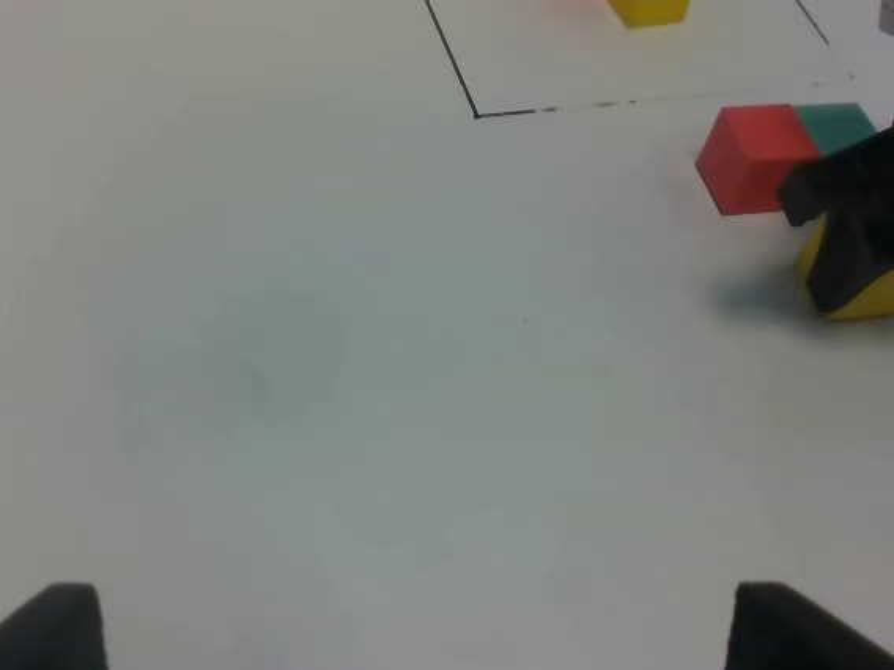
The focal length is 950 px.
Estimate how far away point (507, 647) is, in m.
0.34
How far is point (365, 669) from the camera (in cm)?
33.7
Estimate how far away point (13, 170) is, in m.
0.46
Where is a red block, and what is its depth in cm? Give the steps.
Position in the image: (756, 142)
Endpoints: (697, 163), (818, 154)
Size in pixels = sqrt((818 - 697)^2 + (163 - 154)^2) = 121 px
Physical size: about 5.9 cm
Depth = focal length * physical size / size in pixels = 950 * 5.9 / 121 = 46.3 cm
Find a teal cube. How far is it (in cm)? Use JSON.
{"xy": [836, 126], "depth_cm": 46.8}
